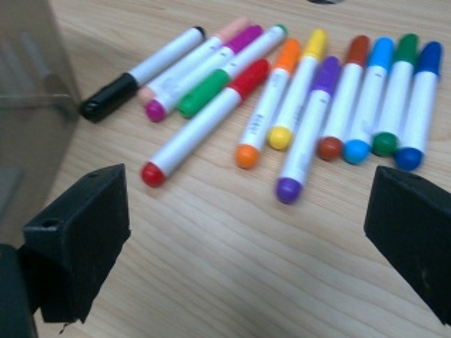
Grasp planning: width of the red marker at (x=199, y=128)?
Options: 6.8 cm | 1.5 cm | 3.2 cm | 14.3 cm
1.5 cm
depth check: the blue cap at (x=382, y=52) vs the red marker at (x=199, y=128), which is farther
Options: the blue cap | the red marker
the blue cap
